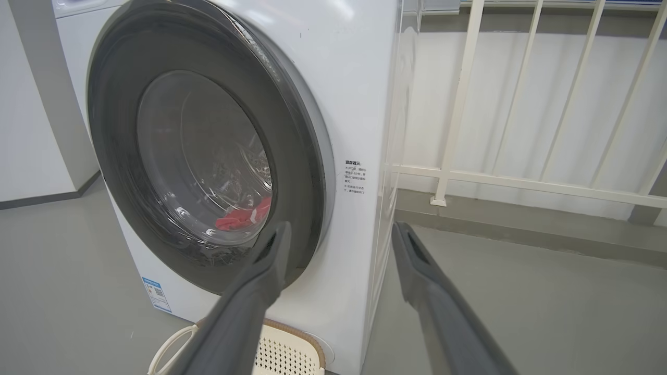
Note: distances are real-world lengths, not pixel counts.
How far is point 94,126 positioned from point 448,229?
4.106 feet

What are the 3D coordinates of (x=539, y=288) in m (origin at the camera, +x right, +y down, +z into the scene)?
(0.705, 0.273, 0.852)

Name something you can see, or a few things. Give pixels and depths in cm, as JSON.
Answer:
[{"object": "white railing", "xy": [521, 182], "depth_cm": 112.9}, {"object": "door", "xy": [120, 150], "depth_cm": 47.0}]

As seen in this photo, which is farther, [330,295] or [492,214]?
[492,214]

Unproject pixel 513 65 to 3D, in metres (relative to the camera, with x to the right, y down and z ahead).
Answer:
(0.753, -0.602, 1.036)

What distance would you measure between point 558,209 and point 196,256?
1.560 metres

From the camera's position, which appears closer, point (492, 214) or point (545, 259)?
point (545, 259)

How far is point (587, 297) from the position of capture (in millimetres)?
814

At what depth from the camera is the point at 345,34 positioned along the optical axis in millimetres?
289

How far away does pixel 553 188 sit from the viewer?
1.096 metres

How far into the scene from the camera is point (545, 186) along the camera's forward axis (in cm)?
110.3

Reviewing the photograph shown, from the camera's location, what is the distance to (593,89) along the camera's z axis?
0.958 metres

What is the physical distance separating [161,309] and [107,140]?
48.9cm

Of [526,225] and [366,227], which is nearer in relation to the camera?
[366,227]

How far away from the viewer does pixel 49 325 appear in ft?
2.198

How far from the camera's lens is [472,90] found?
1.121m

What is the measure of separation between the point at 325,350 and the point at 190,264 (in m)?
0.330

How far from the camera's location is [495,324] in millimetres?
713
